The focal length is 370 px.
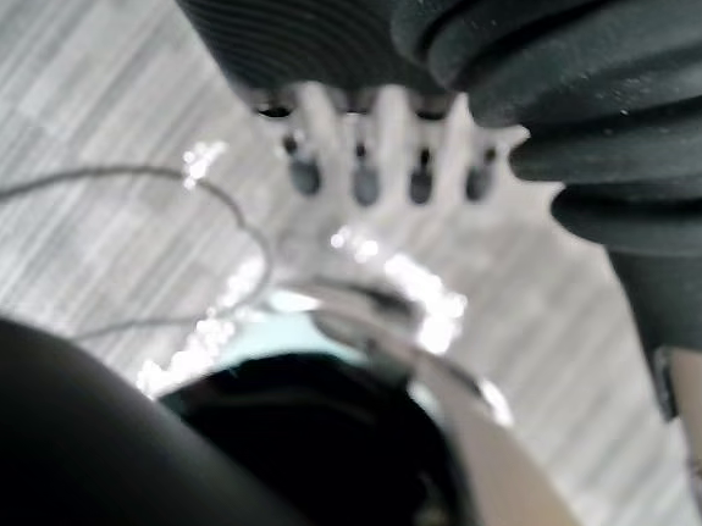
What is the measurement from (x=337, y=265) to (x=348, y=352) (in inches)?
16.90

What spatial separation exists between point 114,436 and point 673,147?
103 millimetres

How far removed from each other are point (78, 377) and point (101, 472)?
0.065ft

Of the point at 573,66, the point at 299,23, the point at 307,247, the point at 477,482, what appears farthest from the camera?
the point at 307,247

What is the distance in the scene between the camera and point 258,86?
9.8 centimetres

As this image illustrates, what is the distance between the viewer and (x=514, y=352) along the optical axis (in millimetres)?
621

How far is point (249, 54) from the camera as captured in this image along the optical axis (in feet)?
0.29

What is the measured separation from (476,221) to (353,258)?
0.21 meters

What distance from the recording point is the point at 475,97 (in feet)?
0.22

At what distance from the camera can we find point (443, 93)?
0.10 m

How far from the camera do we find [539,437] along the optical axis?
0.65 m

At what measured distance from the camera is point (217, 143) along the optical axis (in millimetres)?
562

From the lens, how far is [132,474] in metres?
0.06

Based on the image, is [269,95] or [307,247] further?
[307,247]

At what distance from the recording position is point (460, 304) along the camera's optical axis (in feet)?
1.98

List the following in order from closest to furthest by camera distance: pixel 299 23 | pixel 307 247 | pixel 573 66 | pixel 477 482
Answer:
pixel 573 66, pixel 299 23, pixel 477 482, pixel 307 247

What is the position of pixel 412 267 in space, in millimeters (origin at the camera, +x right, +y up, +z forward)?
(100, -8, 593)

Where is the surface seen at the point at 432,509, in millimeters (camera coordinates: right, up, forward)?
(26, -78, 113)

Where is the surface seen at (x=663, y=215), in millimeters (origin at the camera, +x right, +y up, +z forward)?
(68, 10, 76)

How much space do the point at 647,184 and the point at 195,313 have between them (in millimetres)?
612

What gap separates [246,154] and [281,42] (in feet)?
1.68

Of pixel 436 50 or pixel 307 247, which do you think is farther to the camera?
pixel 307 247

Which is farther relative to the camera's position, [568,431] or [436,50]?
[568,431]
